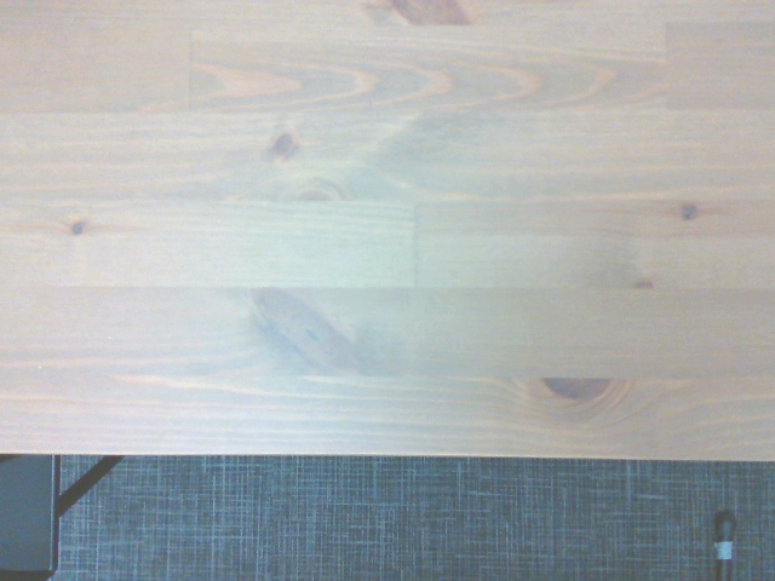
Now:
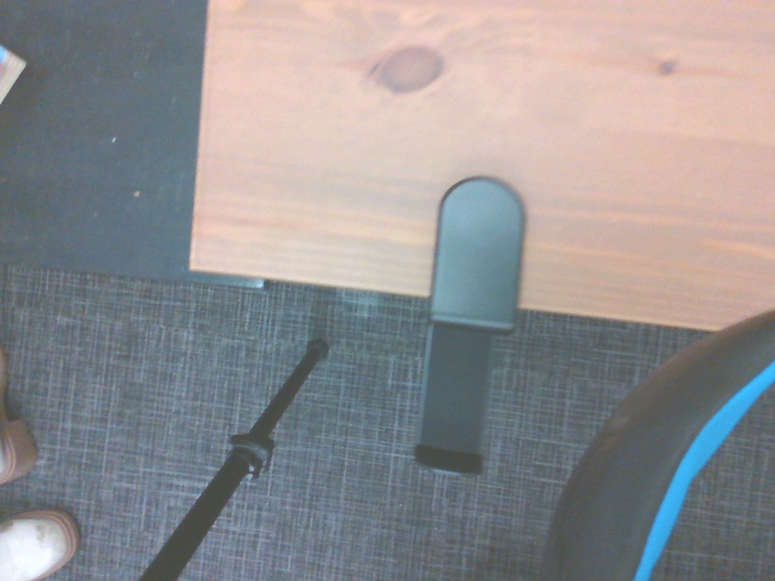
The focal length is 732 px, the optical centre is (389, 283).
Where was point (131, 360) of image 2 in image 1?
out of view
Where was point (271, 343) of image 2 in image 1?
hidden
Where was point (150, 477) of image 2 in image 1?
out of view
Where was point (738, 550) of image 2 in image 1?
out of view
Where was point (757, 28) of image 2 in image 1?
[152, 187]
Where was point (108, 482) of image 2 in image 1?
out of view
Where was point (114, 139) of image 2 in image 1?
out of view
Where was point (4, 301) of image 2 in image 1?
out of view
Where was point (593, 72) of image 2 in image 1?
[16, 237]
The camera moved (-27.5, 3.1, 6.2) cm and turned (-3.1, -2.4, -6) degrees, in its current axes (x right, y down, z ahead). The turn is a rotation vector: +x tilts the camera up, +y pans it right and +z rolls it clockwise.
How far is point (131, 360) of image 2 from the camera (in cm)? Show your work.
In image 1: out of view, so can't triangulate
Depth ≈ 109.9 cm
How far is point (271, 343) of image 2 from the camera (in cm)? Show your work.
In image 1: hidden, so can't triangulate
Depth ≈ 108.4 cm
